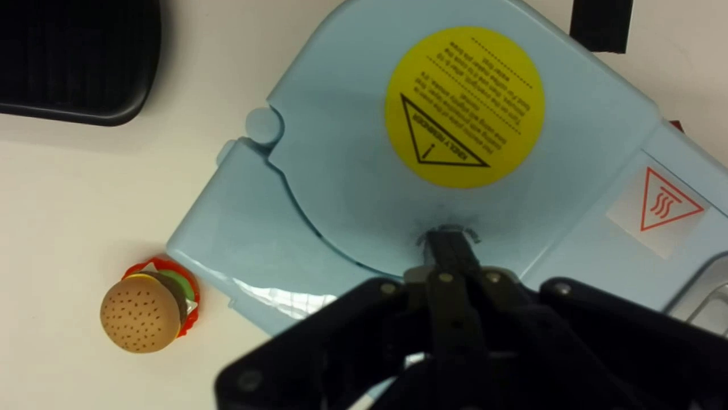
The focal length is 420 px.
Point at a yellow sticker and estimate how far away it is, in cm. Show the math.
Position in the image: (463, 110)
Edge pixels: (464, 27), (464, 188)
Size in the image = 188 - 27 = 161 px
Physical size ~ 6.6 cm
Depth = focal length * physical size / size in the image = 420 * 6.6 / 161 = 17.2 cm
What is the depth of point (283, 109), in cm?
17.6
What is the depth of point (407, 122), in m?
0.175
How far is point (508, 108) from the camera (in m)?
0.173
